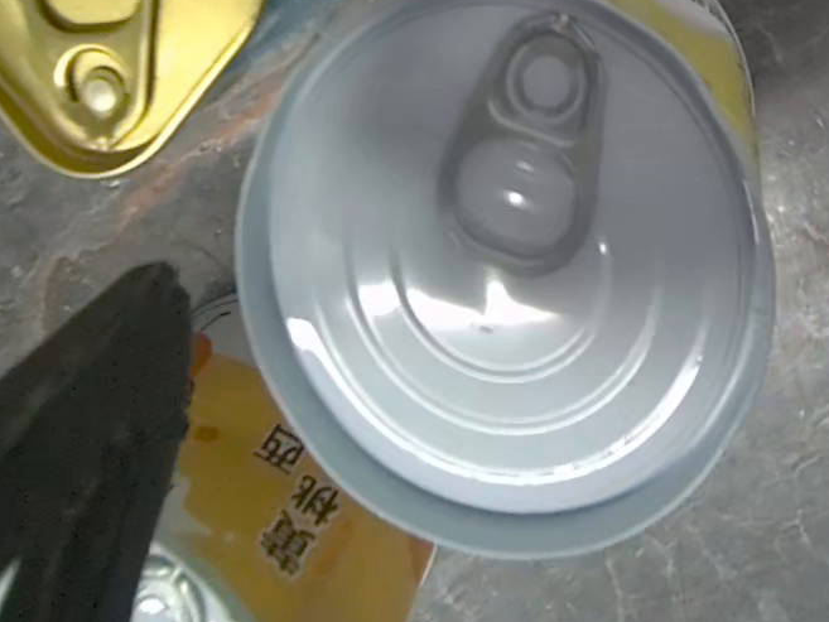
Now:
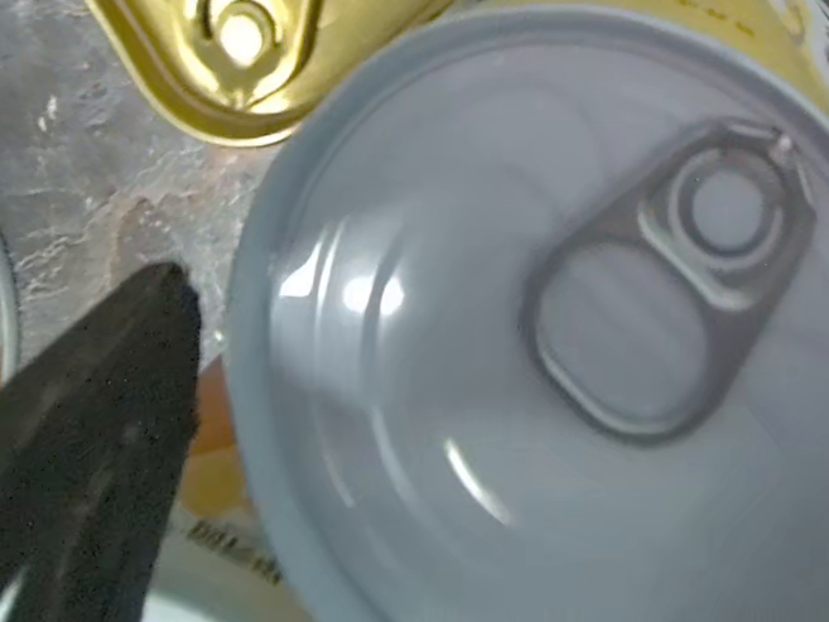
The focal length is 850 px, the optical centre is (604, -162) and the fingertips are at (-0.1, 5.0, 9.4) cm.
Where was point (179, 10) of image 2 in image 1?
[50, 83]
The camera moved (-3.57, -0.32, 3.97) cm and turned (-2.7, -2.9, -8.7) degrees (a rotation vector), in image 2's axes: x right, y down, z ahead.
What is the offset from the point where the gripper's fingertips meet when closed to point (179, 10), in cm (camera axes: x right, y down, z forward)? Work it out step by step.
Match in image 1: (50, 83)
Lens distortion: small
Without the rotation = (50, 83) rotated by (2.7, 2.9, 8.7) degrees = (88, -46)
Shift in x = 88 - 179 = -91 px
Pixels from centre = 88 - 604 = -516 px
Depth = (focal length × move right - pixels from centre × move ahead) / shift = (850 × (-3.57) - (-516) × 3.97) / (-91) = (-3034.5 - (-2048.52)) / (-91) = -985.98 / (-91) = 10.8 cm
Right of the camera = (x - centre x) × depth / focal length = (179 - 604) × 10.8 / 850 = -5.4 cm
Down from the camera = (y - centre y) × depth / focal length = (10 - (-162)) × 10.8 / 850 = 2.2 cm
Offset = (right, down, depth) - fingertips = (-5.4, 2.2, 10.8) - (-0.1, 5.0, 9.4) = (-5.3, -2.8, 1.4) cm
If I closed now, would that point be between the fingertips? no
